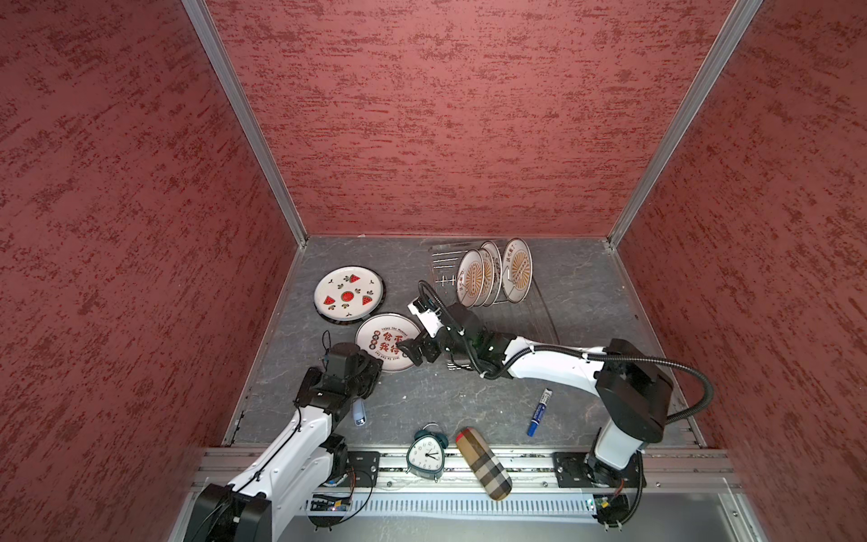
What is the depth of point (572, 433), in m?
0.810
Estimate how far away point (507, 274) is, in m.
1.038
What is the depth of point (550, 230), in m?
1.265
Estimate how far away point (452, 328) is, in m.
0.639
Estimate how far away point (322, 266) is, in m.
1.160
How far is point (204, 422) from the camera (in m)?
0.766
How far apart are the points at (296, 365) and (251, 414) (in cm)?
15.3
